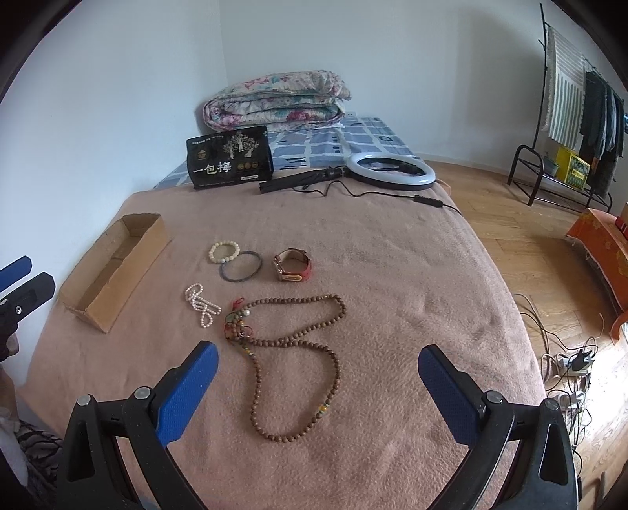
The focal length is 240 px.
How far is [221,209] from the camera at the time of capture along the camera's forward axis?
52.0 centimetres

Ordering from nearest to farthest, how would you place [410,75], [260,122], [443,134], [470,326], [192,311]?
[470,326] < [192,311] < [260,122] < [410,75] < [443,134]

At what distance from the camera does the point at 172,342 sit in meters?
0.285

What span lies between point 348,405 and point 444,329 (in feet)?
0.517

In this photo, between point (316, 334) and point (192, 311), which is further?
point (192, 311)

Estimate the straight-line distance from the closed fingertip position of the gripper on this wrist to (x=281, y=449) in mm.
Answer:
163

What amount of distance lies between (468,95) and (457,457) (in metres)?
2.013

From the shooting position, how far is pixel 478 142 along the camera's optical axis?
1378 millimetres

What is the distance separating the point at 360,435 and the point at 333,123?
1279 millimetres

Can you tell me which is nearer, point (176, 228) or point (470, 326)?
point (470, 326)

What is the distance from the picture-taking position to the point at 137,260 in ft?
1.169

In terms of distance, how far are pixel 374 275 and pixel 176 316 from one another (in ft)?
1.001

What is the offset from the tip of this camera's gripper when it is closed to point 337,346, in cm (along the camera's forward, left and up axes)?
(15.0, -2.5, -5.2)

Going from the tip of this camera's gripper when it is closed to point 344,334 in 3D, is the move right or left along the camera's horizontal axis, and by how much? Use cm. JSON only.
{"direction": "right", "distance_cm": 3.5}

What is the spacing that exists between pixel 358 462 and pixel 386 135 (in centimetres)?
120.6

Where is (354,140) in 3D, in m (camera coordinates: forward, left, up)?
(0.915, -0.165, 0.567)

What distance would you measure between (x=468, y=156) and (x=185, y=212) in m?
1.983

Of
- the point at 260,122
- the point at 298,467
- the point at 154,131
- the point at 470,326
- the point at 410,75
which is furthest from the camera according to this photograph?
the point at 410,75

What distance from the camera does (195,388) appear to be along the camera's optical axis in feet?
0.273

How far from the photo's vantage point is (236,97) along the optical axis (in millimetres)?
919

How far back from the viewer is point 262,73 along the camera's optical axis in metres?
1.172

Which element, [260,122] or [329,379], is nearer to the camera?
[329,379]

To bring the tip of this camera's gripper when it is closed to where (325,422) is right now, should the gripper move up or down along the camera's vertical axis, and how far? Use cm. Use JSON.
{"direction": "down", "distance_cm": 11.9}

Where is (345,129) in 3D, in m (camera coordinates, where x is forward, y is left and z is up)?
(1.076, -0.155, 0.734)

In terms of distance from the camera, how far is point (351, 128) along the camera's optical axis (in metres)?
1.100

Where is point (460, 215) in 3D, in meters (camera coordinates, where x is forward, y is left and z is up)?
(0.477, -0.334, 0.131)

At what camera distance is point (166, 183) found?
0.733 meters
